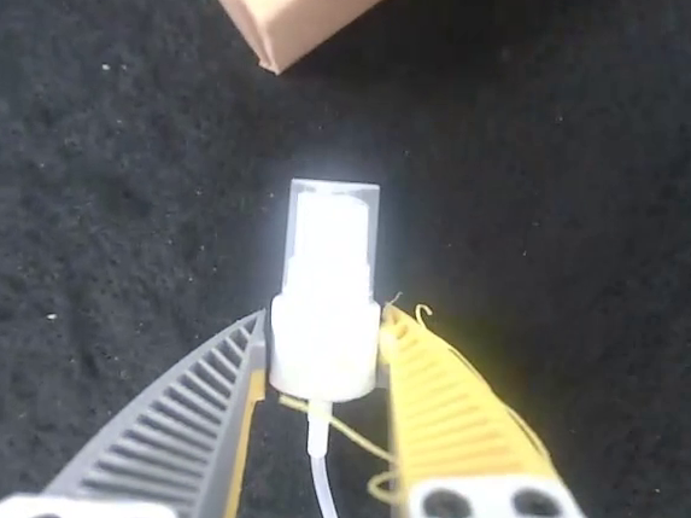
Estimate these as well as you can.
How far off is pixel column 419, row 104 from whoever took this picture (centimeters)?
11.8cm

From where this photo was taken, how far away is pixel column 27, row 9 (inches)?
4.5in

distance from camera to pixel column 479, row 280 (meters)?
0.125m

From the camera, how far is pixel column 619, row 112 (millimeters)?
120mm

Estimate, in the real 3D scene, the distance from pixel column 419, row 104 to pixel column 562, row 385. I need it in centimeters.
7.3cm

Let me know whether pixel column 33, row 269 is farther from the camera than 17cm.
No

